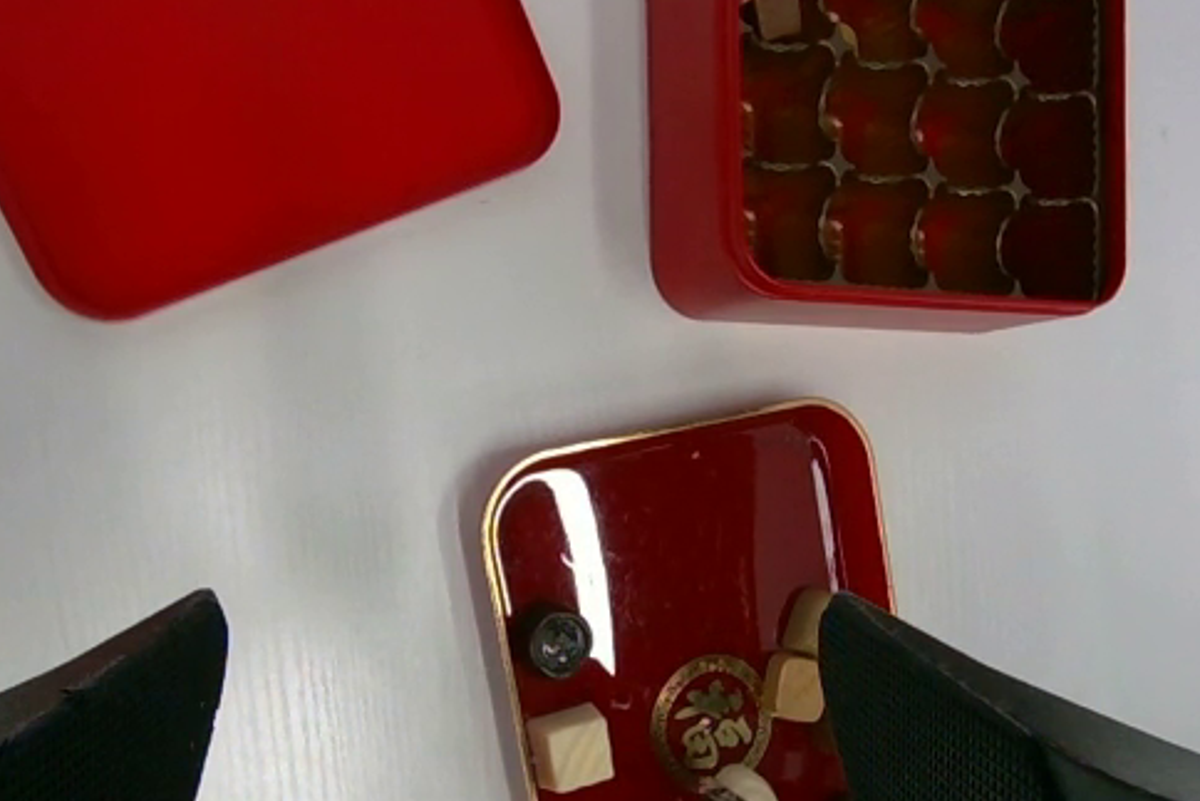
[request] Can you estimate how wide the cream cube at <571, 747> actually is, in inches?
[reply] ~1.1 in.
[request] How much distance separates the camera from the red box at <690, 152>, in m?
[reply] ~0.343 m.
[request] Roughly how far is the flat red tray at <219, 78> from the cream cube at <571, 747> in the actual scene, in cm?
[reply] ~25.5 cm.
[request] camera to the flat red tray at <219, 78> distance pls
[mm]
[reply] ~313 mm.
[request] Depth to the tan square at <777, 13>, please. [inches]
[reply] ~13.8 in.
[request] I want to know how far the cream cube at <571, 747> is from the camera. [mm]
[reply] ~347 mm.
